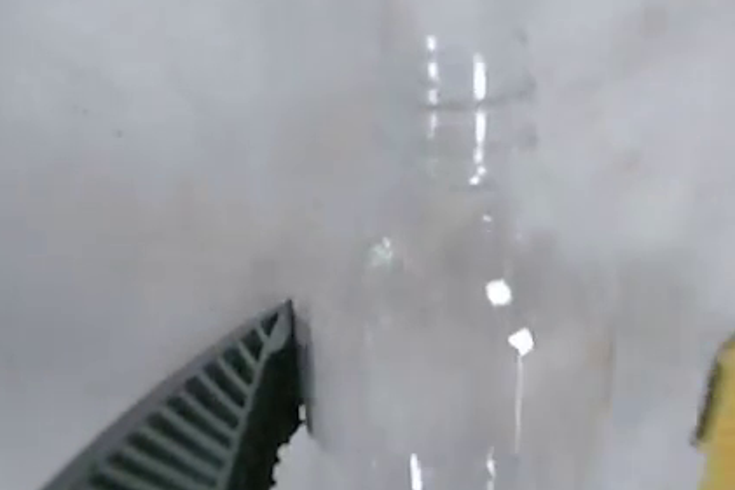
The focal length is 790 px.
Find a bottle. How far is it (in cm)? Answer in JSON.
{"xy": [463, 346], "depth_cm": 12.7}
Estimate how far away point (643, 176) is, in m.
0.12
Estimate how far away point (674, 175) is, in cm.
12.2
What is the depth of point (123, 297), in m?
0.13
